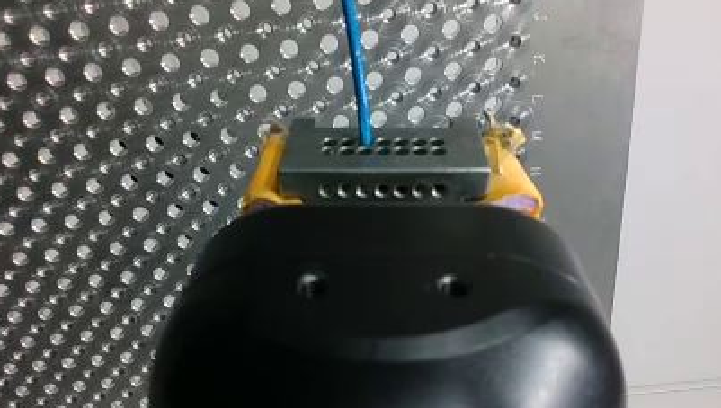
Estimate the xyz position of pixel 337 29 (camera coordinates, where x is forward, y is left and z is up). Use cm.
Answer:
(26.6, 1.1, 8.5)

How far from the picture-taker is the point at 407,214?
0.304 feet

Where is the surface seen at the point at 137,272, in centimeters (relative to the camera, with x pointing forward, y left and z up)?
(32.7, 13.5, -4.1)

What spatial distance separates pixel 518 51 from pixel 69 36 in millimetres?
223

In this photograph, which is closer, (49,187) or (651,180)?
(49,187)

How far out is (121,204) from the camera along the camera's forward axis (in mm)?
308

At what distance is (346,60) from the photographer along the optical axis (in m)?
0.27

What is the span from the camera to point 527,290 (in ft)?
0.26

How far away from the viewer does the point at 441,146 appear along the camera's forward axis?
4.89 inches

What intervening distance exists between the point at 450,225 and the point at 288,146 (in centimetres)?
5.0

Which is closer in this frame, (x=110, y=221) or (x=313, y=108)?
(x=313, y=108)

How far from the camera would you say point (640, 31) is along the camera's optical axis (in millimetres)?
267

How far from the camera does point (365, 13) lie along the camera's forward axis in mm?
264

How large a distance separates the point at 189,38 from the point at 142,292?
0.16 m

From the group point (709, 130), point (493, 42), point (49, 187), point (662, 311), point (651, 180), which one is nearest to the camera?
point (493, 42)

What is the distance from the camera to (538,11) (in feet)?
0.86

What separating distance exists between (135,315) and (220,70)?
0.17 m

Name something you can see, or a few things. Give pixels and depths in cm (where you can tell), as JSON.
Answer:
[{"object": "perforated bench", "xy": [119, 128], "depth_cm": 28.9}, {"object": "connector", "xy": [380, 155], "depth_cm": 12.3}, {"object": "blue cable", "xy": [355, 65]}]
